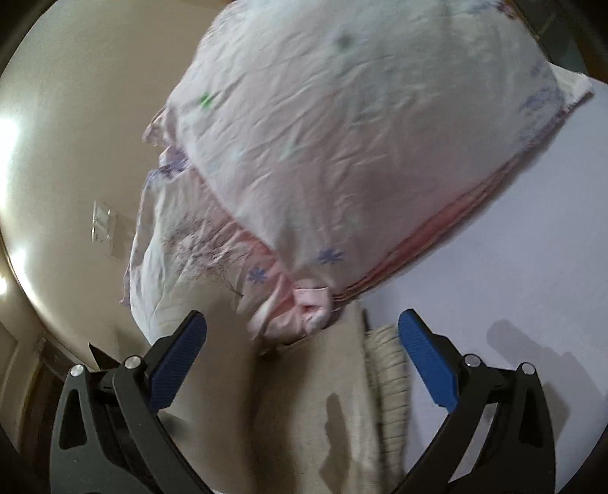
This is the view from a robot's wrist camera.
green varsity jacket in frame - 0
